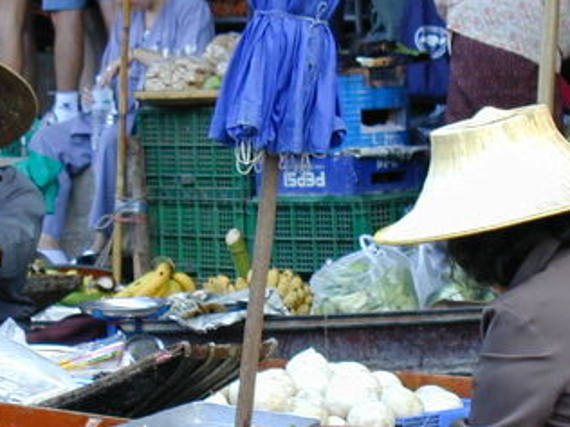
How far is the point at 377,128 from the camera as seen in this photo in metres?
16.0

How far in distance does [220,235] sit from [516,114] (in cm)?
857

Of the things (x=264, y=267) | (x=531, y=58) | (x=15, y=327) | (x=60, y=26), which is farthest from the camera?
(x=60, y=26)

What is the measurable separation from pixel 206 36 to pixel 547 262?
403 inches

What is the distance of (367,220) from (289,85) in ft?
19.6

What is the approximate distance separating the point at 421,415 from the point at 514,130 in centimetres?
267

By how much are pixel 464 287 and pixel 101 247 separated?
4.12 m

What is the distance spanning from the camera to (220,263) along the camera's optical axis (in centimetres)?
1695

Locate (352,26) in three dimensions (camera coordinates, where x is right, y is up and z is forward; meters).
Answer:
(0.38, 1.07, 20.48)

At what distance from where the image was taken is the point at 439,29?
641 inches

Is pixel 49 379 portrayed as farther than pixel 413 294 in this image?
No

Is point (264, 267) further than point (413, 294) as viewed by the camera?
No

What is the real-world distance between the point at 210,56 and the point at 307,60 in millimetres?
6959

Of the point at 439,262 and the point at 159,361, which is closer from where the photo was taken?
the point at 159,361

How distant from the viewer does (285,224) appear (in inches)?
642

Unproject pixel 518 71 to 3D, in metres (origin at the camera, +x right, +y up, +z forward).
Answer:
(0.94, 0.58, 14.54)

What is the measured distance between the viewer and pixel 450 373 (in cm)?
1306

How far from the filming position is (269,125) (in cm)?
1001

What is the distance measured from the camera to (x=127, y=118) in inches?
677

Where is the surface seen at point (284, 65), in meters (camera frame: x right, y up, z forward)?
(0.00, 0.41, 9.91)

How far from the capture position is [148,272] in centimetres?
1648

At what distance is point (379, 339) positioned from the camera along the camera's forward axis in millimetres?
13294

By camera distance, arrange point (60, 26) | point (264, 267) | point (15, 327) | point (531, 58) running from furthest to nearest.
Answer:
1. point (60, 26)
2. point (531, 58)
3. point (15, 327)
4. point (264, 267)
